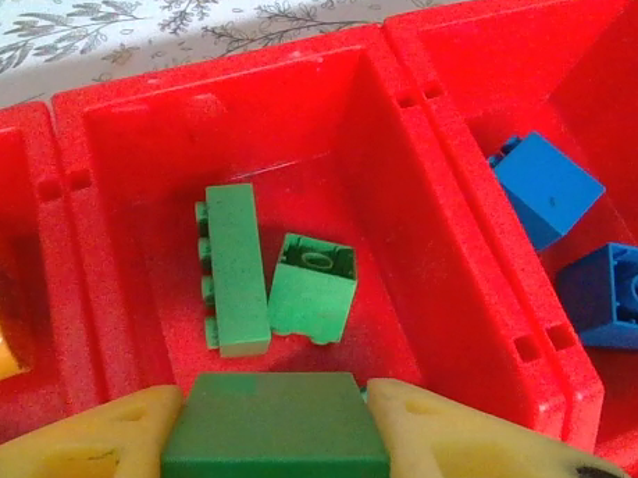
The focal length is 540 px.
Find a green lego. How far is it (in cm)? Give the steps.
Pixel: (275, 456)
Opposite edges: (163, 459), (388, 459)
Size in pixels = 388 - 163 = 225 px
Real size ≈ 2.9 cm
Depth = focal length * real size / size in pixels = 540 * 2.9 / 225 = 7.0 cm
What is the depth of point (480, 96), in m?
0.26
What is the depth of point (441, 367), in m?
0.20
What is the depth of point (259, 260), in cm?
20.7
